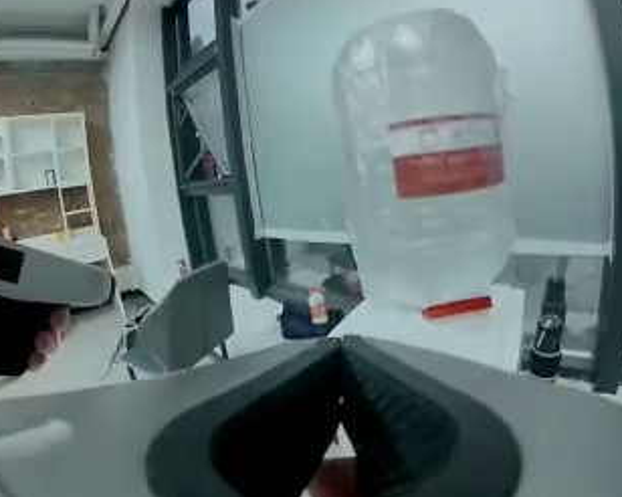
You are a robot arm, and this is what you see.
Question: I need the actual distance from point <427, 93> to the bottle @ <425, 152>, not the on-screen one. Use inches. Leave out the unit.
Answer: 2.9

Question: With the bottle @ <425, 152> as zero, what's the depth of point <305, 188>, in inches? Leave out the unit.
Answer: 42.3

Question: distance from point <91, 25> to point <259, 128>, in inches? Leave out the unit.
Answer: 93.9

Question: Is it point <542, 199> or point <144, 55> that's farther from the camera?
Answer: point <144, 55>

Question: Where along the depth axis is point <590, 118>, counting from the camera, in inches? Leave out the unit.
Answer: 21.8

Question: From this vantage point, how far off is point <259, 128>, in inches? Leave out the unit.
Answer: 60.7

